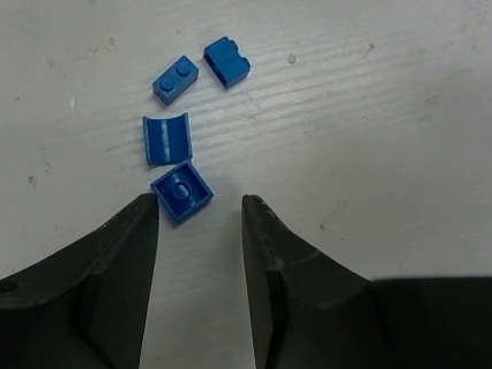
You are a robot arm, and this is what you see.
the small blue lego at [183, 193] offset from fingertips along pointing direction (millimeters):
6
fingertip distance (the blue brick at [232, 67]) (millimeters):
51
the small blue lego at [183, 193] side-to-side offset relative to the gripper (millimeters; count right as positive):
-8
